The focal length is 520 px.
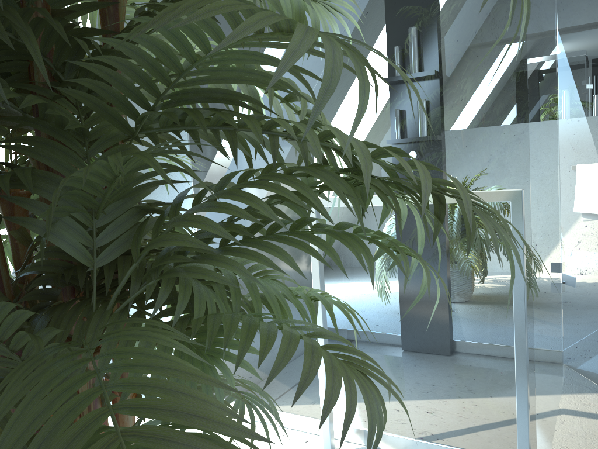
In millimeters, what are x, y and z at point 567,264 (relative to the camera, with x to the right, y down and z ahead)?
(1175, 175, 2269)

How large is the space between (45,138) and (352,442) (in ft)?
5.24

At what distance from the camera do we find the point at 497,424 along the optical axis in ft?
5.06

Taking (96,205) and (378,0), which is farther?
(378,0)

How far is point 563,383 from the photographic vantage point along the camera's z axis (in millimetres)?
2160

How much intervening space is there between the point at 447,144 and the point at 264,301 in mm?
1083

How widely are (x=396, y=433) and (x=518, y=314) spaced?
63cm

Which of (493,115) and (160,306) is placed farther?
(493,115)

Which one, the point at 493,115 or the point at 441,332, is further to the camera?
the point at 441,332

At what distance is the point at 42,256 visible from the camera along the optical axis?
0.45m

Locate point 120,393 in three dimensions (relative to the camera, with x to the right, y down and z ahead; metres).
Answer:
(-0.22, 0.20, 0.63)

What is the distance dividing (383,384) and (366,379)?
2 cm

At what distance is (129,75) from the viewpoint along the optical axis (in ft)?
1.55

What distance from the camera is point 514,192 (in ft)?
4.34

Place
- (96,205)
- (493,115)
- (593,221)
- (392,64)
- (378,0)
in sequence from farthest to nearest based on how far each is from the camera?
(593,221), (378,0), (493,115), (96,205), (392,64)

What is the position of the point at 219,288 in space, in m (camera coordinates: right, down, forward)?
(-0.09, 0.07, 0.56)

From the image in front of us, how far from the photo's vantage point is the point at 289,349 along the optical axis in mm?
430

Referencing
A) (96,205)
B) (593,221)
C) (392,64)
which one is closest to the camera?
(392,64)

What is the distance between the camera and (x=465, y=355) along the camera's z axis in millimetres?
1565

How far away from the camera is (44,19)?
1.54 ft

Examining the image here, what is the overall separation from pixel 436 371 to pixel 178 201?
51.6 inches

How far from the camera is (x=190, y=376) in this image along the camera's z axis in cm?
34

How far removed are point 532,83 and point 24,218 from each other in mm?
2304
